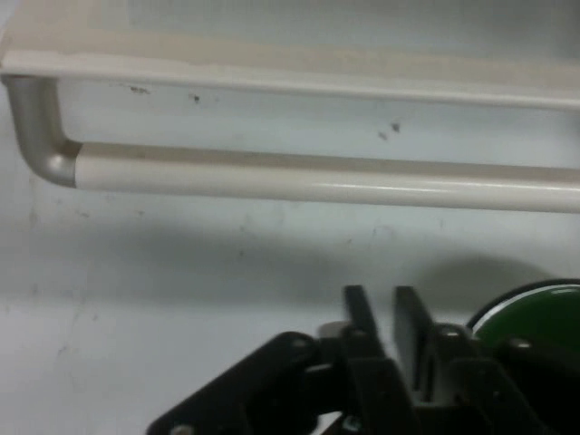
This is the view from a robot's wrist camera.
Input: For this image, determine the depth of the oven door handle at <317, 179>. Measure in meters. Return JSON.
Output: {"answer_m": 0.228}
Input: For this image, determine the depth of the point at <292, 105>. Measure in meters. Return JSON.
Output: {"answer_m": 0.355}
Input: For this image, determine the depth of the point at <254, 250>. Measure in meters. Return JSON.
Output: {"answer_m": 0.332}
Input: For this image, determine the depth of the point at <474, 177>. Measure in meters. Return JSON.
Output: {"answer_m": 0.236}
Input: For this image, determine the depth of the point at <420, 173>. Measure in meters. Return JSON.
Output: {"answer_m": 0.233}
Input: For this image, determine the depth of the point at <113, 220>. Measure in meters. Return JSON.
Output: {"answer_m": 0.326}
